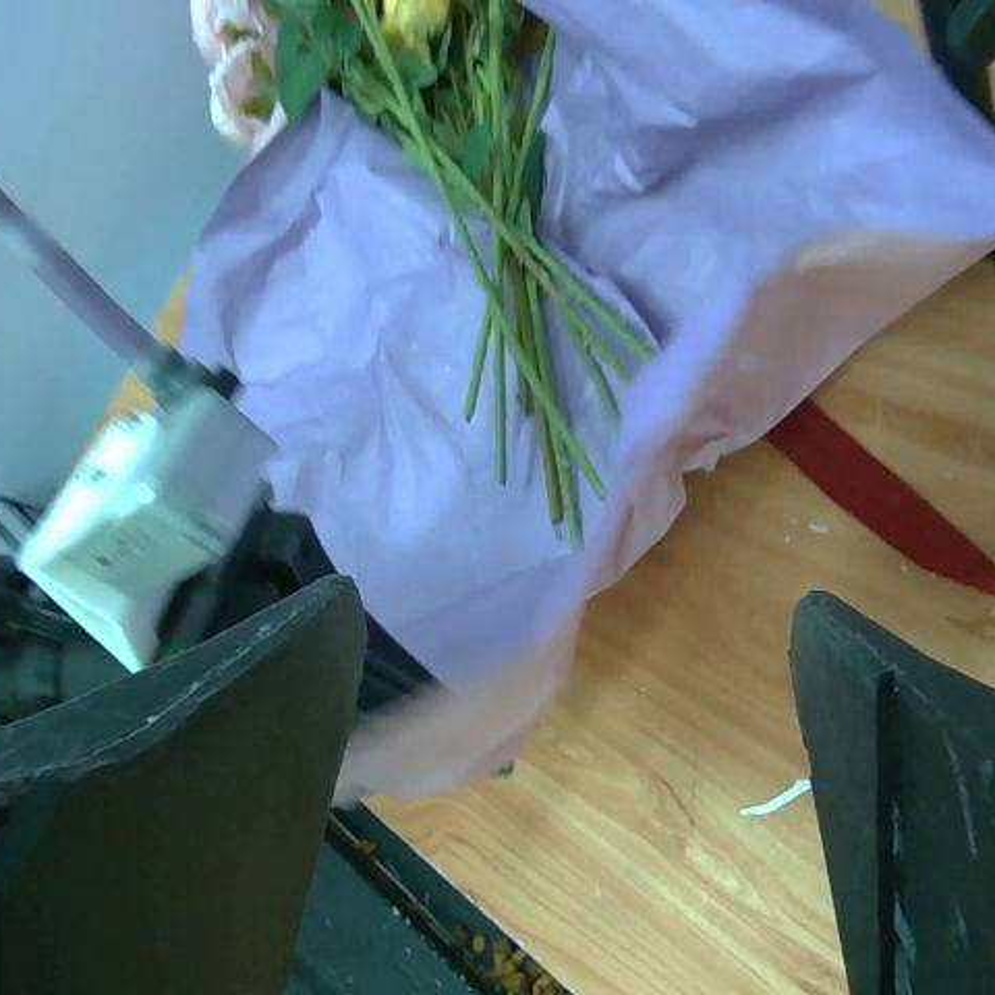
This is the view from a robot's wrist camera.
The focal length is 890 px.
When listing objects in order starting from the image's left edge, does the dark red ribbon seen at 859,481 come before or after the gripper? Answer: after
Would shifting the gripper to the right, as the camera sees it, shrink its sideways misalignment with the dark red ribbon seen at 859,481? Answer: yes
